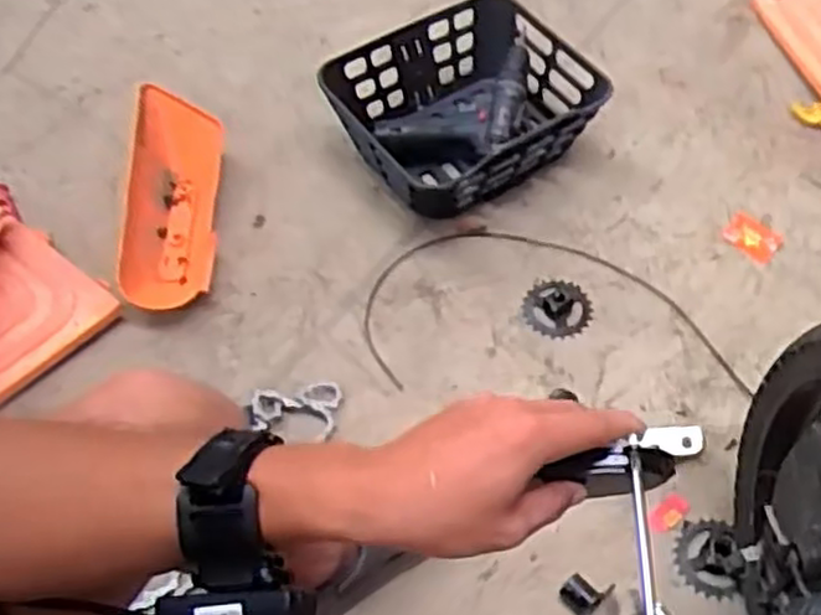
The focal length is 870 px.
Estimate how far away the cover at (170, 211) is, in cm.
110.3
